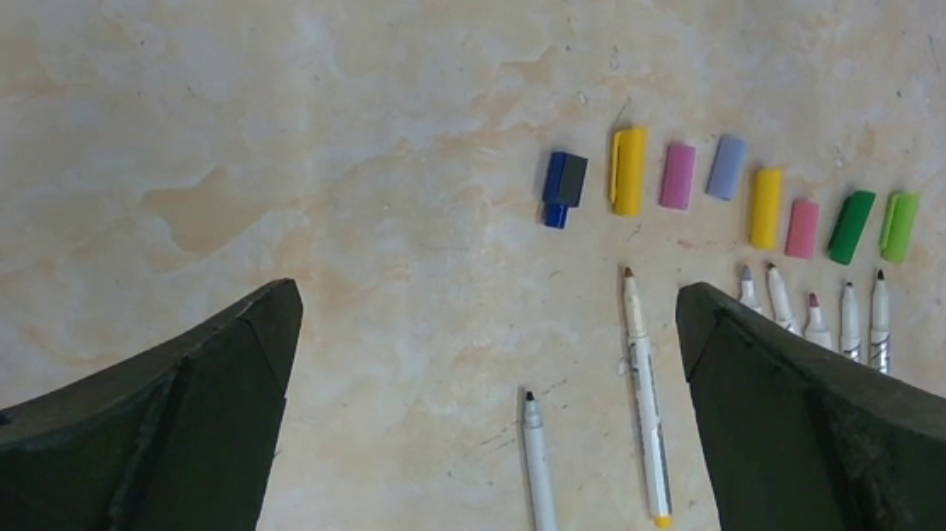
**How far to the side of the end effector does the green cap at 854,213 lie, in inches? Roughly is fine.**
8 to the right

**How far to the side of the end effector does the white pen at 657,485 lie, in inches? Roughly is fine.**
3 to the right

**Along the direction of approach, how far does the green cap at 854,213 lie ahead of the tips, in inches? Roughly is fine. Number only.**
6

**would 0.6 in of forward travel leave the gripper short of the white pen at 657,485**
Yes.

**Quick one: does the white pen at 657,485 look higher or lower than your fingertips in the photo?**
Lower.

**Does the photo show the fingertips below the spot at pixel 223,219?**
Yes.

